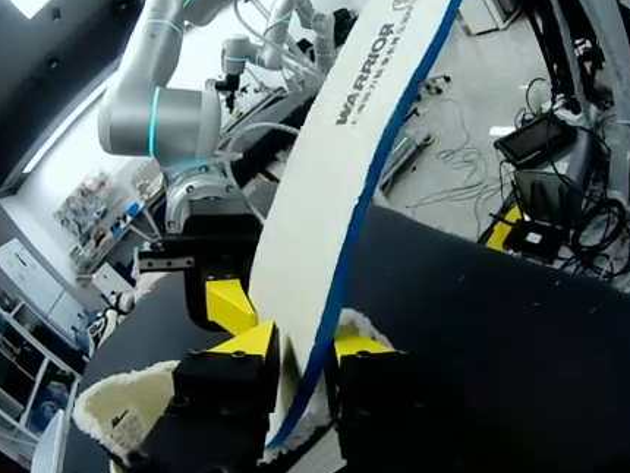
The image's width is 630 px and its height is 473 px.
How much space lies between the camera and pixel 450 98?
2.15m

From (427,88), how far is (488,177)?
1.65 m

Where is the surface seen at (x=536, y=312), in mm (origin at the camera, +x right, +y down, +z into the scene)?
(130, 47, 144)

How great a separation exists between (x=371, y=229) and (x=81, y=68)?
197.09 inches

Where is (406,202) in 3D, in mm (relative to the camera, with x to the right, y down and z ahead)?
(496, -178, 1621)

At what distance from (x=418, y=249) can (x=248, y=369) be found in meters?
0.20

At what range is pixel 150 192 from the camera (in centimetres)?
400.2

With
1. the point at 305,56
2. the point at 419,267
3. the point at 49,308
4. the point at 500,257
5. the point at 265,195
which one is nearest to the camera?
the point at 500,257

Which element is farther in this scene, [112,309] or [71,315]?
[71,315]

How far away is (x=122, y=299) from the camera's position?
1241mm

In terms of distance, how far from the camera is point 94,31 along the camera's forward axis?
2.86 m

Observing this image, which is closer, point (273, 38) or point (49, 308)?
point (273, 38)

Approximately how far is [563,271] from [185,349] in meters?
0.40

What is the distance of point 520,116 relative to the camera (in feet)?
4.72

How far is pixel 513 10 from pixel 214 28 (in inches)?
171.93

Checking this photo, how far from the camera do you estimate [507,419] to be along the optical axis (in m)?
0.12

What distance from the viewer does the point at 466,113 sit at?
1.85 metres

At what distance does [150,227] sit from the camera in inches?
158.32

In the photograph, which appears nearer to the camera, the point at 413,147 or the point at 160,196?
the point at 413,147

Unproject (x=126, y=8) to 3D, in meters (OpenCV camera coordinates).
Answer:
(-2.772, -3.323, 2.988)

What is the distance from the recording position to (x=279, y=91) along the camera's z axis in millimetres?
3767

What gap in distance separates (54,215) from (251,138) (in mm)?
4478

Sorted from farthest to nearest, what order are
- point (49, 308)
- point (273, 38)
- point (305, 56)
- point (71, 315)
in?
point (71, 315)
point (49, 308)
point (305, 56)
point (273, 38)
